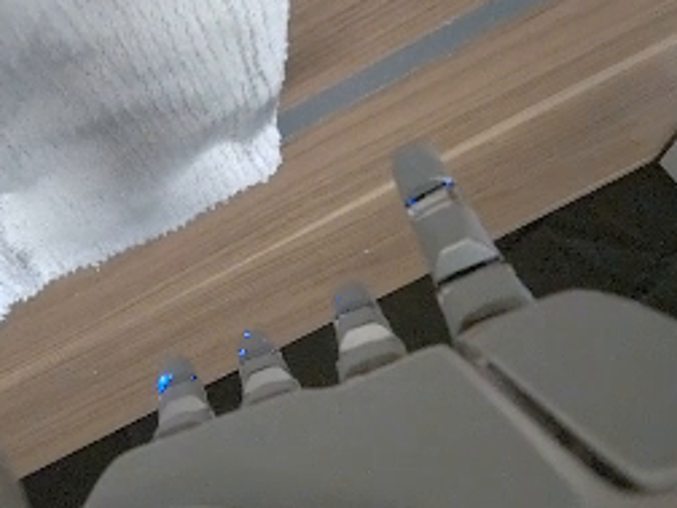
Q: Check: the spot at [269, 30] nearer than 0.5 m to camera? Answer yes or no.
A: Yes.
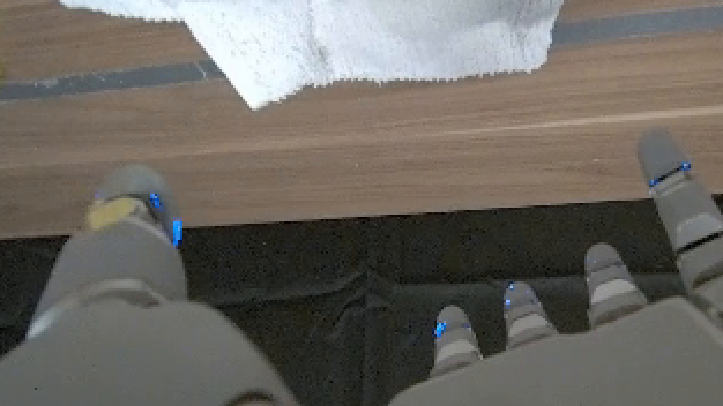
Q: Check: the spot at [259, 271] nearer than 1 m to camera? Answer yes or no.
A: Yes.
